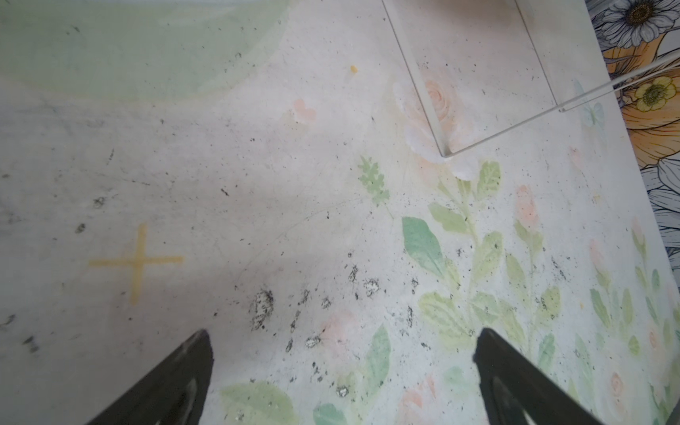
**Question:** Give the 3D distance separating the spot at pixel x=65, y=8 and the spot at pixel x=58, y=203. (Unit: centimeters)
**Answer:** It comes to 8.8 cm.

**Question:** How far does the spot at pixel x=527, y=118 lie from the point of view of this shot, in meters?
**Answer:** Somewhere near 0.323 m.

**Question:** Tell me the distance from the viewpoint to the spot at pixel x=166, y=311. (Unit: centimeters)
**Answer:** 12.5 cm or so.

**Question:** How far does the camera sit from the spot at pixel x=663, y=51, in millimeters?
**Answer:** About 511 mm.

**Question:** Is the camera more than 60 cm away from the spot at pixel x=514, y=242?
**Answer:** no

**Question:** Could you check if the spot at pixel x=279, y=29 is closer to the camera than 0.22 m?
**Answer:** yes

